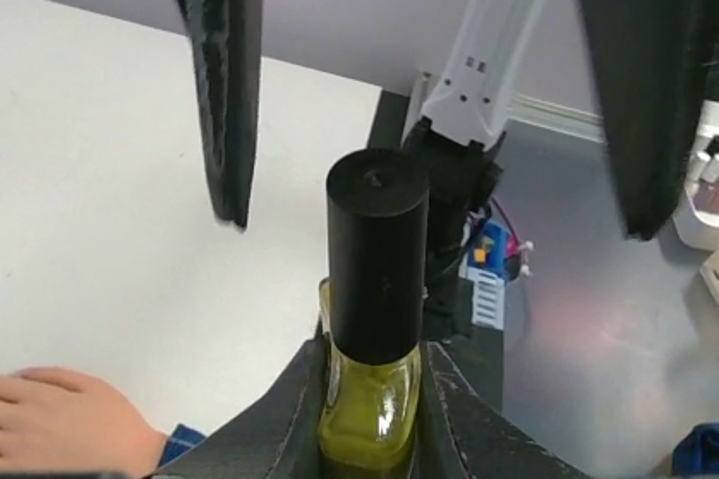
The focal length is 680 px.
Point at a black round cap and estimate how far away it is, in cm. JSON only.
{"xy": [374, 187], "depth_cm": 9.7}
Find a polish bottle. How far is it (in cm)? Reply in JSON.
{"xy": [371, 301], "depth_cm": 10.8}
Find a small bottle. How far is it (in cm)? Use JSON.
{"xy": [707, 184], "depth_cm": 77.8}
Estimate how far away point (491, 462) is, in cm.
8.3
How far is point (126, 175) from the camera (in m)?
0.659
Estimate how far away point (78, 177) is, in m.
0.645
